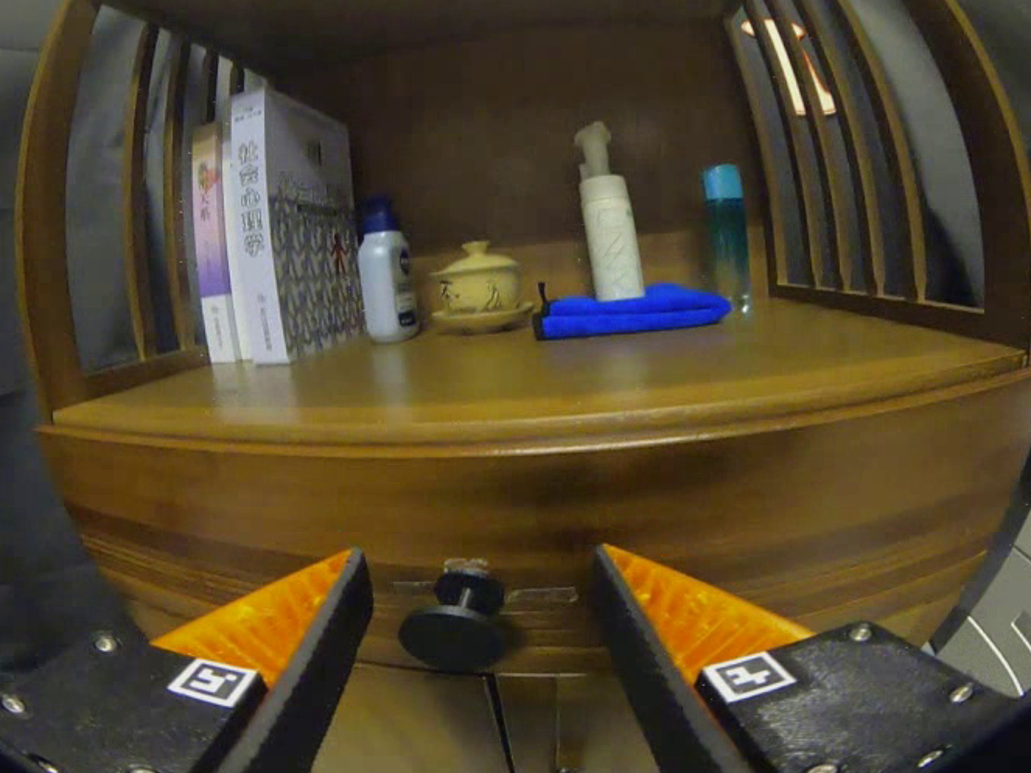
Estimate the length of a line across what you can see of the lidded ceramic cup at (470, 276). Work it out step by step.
Physical span ≈ 6.7 cm
Edge pixels: (436, 276), (517, 276)
Span in pixels = 517 − 436 = 81 px
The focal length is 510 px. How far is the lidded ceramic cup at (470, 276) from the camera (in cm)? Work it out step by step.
Depth = focal length × physical span ÷ span in pixels = 510 × 6.7 ÷ 81 = 42.2 cm
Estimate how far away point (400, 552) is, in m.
0.185
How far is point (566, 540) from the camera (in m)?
0.172
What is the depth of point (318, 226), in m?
0.424
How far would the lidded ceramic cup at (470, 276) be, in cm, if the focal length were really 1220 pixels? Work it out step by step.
Depth = focal length × physical span ÷ span in pixels = 1220 × 6.7 ÷ 81 = 100.9 cm
